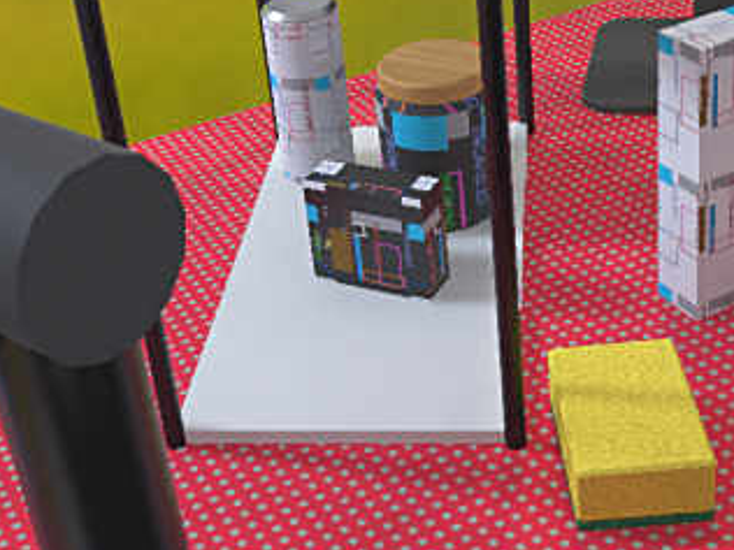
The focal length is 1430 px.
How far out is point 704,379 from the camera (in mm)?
815

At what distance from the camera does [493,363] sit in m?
0.833

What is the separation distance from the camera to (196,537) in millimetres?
747

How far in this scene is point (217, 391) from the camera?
83.5 centimetres

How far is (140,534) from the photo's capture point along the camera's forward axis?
407 mm

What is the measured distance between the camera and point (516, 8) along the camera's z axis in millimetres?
1030

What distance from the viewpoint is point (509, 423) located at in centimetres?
77.1

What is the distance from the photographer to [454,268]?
3.023 feet

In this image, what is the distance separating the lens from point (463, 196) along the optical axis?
939 mm
